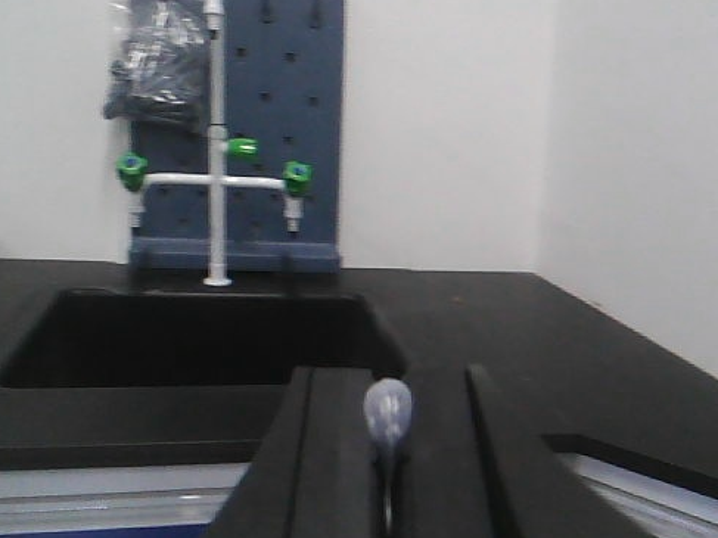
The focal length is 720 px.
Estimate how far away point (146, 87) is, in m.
1.288
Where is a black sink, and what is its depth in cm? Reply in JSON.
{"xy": [183, 336], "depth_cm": 121.5}
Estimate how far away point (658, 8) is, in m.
1.181
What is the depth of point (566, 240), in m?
1.469
